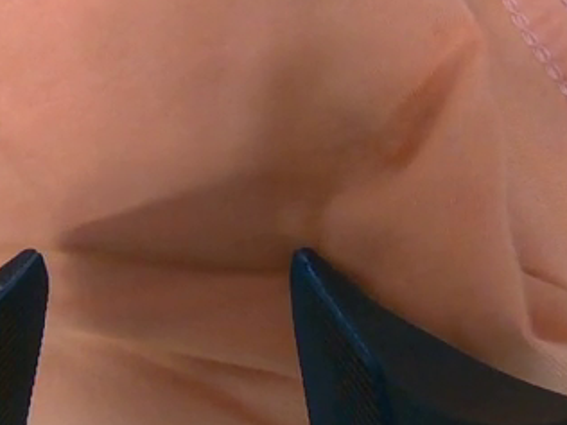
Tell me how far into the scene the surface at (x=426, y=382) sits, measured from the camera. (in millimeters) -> 83 millimeters
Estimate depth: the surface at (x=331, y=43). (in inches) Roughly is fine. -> 6 inches
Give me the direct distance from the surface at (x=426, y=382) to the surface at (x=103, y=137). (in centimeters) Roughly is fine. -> 10 centimeters
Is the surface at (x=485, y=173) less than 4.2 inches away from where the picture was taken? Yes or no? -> No
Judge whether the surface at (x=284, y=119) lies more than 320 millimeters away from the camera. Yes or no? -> No
